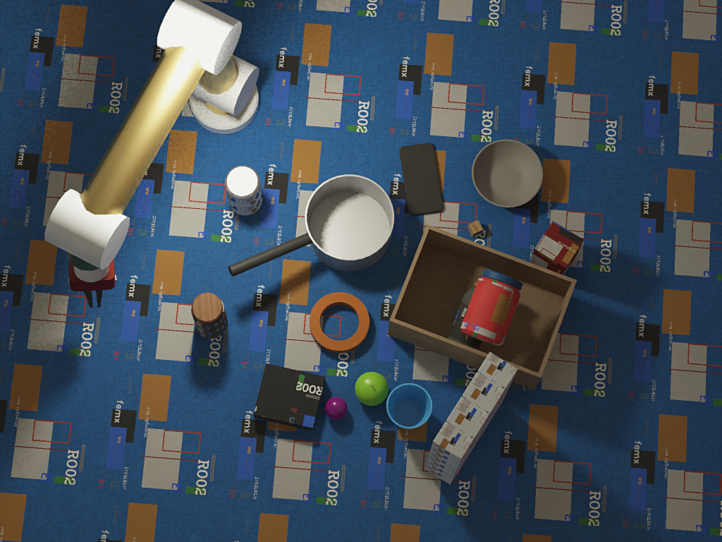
What's the as-the-crow-flies distance from the jar @ x=491, y=308 to the can @ x=243, y=190?
[a] 0.5m
[b] 0.2m
a
Work out how far the surface at x=317, y=159 is from the ball @ x=336, y=408.
[a] 0.5m
[b] 0.8m
a
Estimate the true distance between the box @ x=289, y=396 and the surface at x=275, y=181.
[a] 0.9m
[b] 0.1m
[c] 0.2m
[d] 0.4m
d
From the camera, how far is the can @ x=243, y=190?
[a] 12.5m
[b] 6.5m
[c] 3.4m
[d] 23.9m
c
Along the viewing direction, how far away is the ball @ x=336, y=408?
[a] 10.5m
[b] 18.6m
[c] 6.0m
[d] 3.4m
d
depth of the surface at x=659, y=406
[a] 5.6m
[b] 3.4m
b
